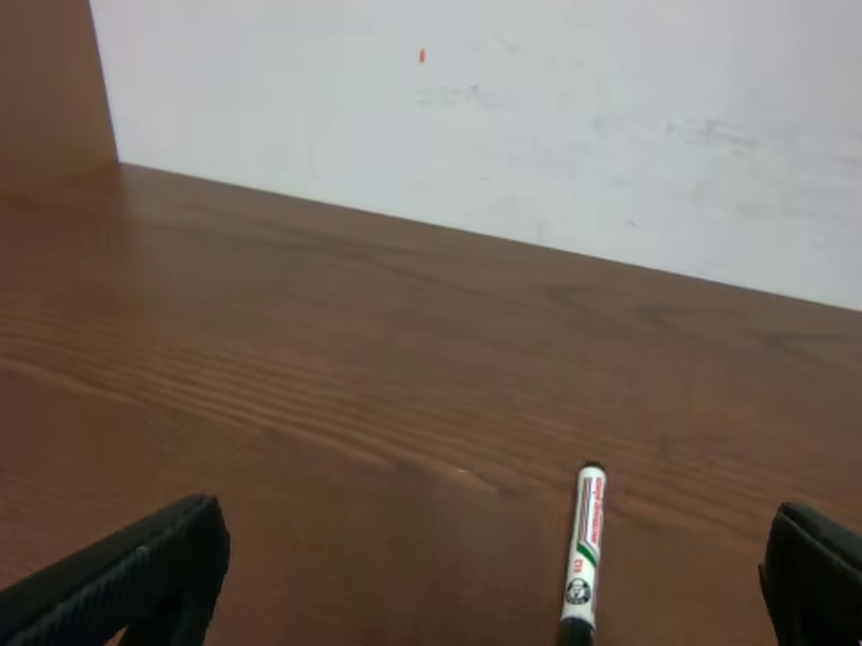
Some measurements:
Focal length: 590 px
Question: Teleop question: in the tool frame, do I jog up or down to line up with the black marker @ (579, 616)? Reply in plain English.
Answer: To aim directly at the black marker @ (579, 616), the end effector must shift, in its own frame, down.

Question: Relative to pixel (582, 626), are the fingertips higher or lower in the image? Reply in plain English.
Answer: The fingertips are higher in the image.

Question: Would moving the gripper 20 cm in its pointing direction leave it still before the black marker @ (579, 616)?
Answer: Nope.

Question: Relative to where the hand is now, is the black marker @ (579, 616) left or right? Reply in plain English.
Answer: With the gripper as reference, the black marker @ (579, 616) sits to the right.

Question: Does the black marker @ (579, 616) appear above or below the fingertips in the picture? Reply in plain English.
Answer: The black marker @ (579, 616) appears below the fingertips in the picture.

